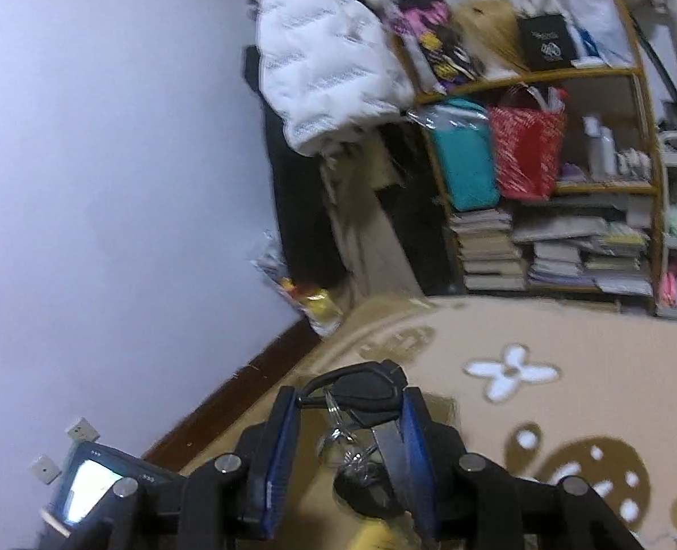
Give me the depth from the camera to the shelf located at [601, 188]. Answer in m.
0.742 metres

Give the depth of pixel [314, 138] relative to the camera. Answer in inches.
31.3 inches

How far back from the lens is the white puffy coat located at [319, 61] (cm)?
74.5 centimetres

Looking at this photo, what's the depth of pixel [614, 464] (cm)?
20.0 centimetres

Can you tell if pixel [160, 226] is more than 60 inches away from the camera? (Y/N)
N

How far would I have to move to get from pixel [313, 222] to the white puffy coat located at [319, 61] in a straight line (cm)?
50.0 centimetres

